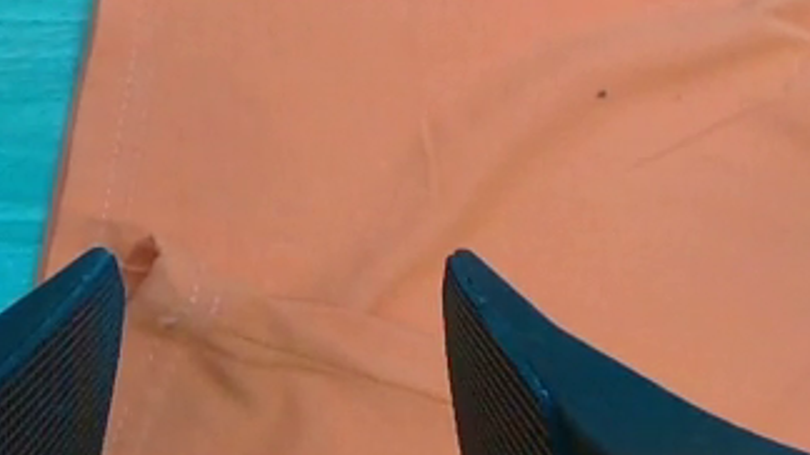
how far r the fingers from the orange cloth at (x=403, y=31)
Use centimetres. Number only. 16.7
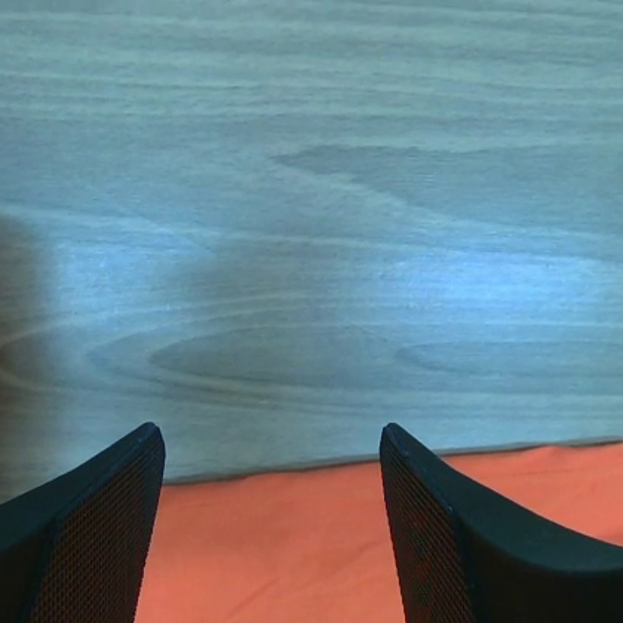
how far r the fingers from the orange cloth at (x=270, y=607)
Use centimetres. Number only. 12.1
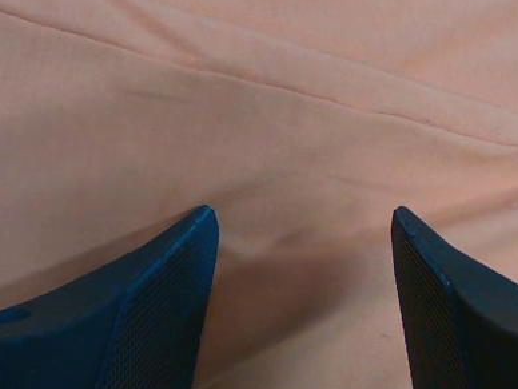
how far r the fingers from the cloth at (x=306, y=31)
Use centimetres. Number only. 6.4
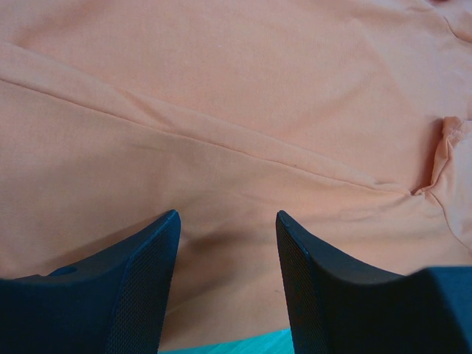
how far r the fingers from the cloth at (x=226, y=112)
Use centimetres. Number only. 6.3
